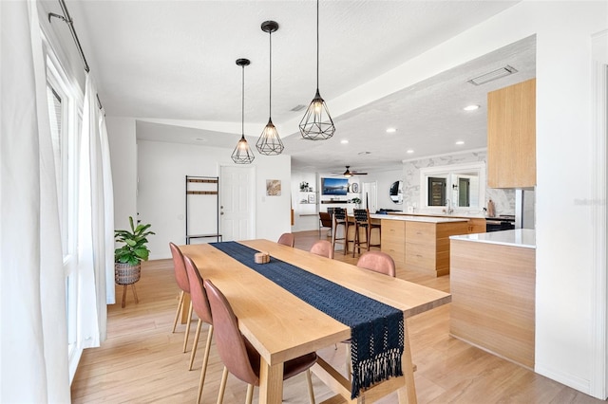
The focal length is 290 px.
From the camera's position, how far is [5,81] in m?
0.81

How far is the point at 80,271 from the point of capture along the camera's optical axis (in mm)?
2273

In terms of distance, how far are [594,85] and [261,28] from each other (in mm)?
2230

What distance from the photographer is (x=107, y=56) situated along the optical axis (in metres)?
2.56

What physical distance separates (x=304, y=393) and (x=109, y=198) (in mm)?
2749

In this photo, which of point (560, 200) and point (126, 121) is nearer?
point (560, 200)

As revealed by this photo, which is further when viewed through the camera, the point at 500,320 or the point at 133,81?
the point at 133,81

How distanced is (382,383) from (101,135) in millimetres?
3307

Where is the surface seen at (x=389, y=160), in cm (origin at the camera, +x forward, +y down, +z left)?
(826, -119, -248)

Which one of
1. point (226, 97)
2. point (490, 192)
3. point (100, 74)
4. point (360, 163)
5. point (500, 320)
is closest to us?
point (500, 320)

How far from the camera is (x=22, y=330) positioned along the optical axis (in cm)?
81

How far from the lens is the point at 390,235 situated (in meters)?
5.34

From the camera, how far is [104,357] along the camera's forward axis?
2277 mm

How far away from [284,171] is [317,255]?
4642mm

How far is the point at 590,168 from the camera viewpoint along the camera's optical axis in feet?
5.77

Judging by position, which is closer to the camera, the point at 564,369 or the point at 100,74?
the point at 564,369

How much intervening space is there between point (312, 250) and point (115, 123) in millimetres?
3710

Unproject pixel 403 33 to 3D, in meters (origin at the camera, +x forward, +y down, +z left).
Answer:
(2.28, -1.35, -0.79)

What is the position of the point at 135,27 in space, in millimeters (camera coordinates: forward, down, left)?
(2162, -1319, 1276)

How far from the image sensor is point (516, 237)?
256cm

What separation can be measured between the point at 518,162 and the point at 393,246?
322cm

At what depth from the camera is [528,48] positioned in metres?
2.14

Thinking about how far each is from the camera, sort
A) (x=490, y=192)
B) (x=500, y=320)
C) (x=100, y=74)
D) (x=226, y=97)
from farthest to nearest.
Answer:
(x=490, y=192), (x=226, y=97), (x=100, y=74), (x=500, y=320)
